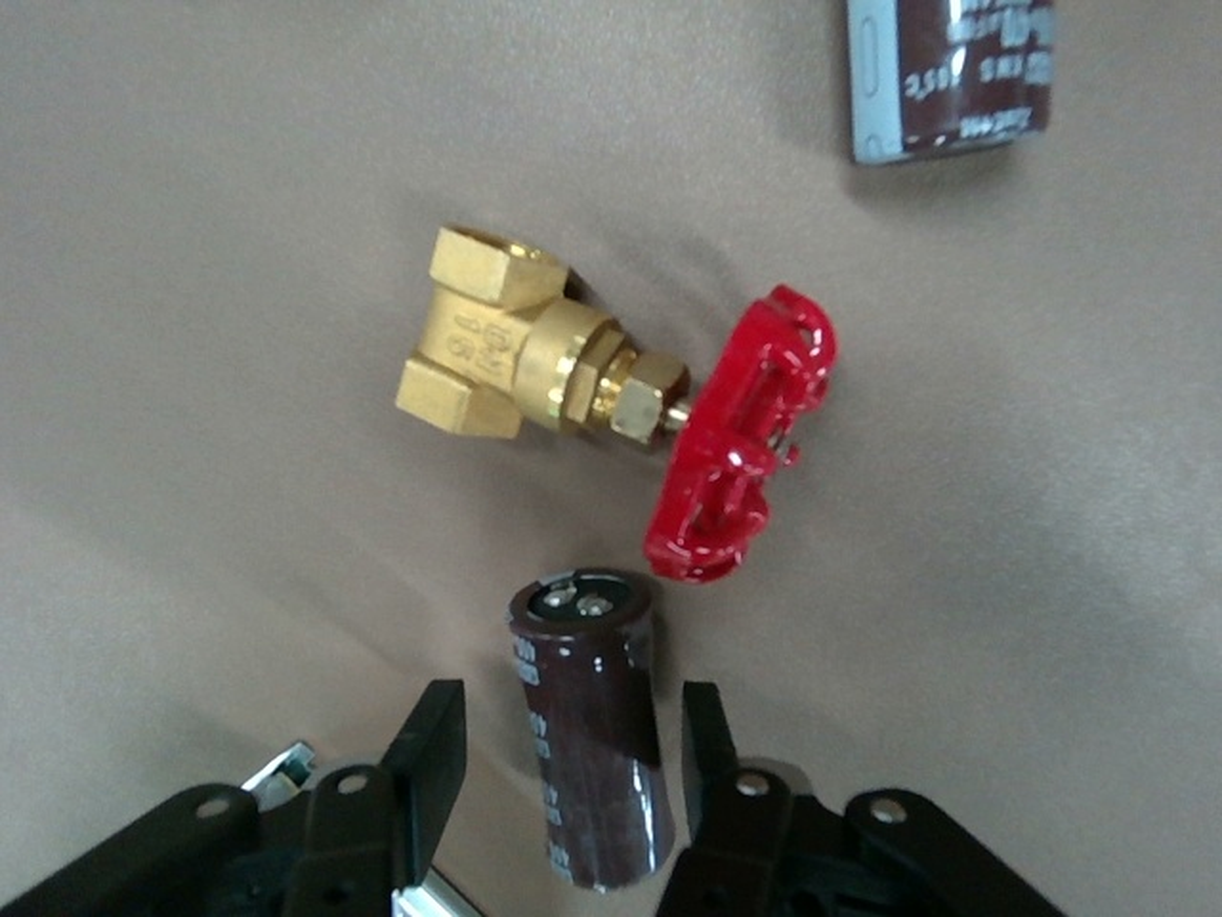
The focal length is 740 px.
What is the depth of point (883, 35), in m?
0.11
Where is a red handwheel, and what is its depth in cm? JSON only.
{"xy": [720, 457], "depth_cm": 10.5}
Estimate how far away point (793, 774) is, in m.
0.15
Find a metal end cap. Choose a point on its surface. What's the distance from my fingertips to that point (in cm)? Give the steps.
Where the fingertips would meet: pixel (570, 746), depth ≈ 16.4 cm
Metal end cap: pixel (583, 598), depth ≈ 15.1 cm
Forward = object depth - fingertip depth = 15.1 - 16.4 = -1.3 cm
Right of the fingertips ≈ 0.3 cm
Down from the fingertips ≈ -3.5 cm
Distance = sqrt(forward^2 + right^2 + down^2) = sqrt((-1.3)^2 + 0.3^2 + (-3.5)^2) = 3.7 cm
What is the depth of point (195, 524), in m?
0.17
